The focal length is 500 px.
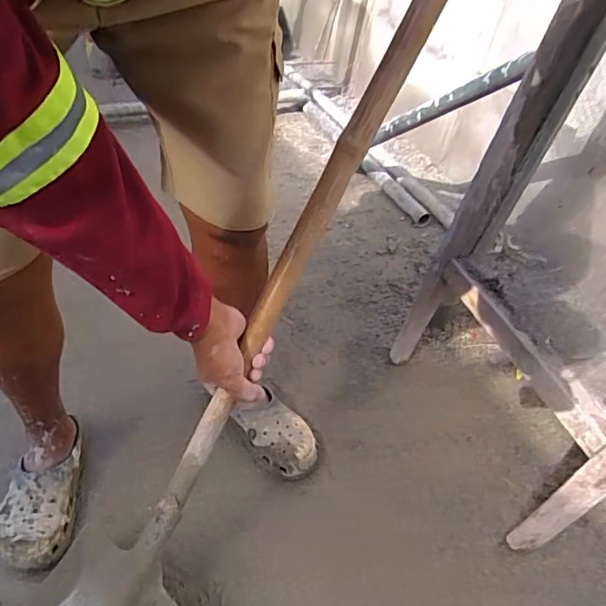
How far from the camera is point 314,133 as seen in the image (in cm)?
213.8

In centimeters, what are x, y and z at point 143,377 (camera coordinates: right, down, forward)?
(-35.7, 16.7, 108.1)

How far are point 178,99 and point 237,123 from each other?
0.072m

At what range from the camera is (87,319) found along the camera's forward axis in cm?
112.5

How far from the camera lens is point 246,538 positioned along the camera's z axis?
84.3 centimetres

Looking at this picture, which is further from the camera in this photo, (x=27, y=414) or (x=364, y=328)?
(x=364, y=328)

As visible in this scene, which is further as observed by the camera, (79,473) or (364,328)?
(364,328)

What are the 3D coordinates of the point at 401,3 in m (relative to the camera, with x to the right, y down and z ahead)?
(0.378, -1.176, 2.209)

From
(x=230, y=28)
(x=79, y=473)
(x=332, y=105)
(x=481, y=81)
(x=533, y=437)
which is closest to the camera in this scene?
(x=230, y=28)

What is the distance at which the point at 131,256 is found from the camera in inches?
16.26

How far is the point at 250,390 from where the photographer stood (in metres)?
0.626

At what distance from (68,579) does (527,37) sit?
5.680ft

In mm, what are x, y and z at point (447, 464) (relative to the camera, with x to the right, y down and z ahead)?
(289, 331, 1028)

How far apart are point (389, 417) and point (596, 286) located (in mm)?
760

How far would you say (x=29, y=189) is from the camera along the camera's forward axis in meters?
0.332

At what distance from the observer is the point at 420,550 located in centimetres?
86.6

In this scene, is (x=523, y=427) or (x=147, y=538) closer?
(x=147, y=538)

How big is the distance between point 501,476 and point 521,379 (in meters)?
0.280

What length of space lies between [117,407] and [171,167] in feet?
1.894

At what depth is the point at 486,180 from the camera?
97.9 centimetres

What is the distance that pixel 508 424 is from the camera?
1.114 m

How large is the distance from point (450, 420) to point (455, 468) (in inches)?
4.94

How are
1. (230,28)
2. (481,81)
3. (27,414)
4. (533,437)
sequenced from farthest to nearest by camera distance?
(481,81) → (533,437) → (27,414) → (230,28)
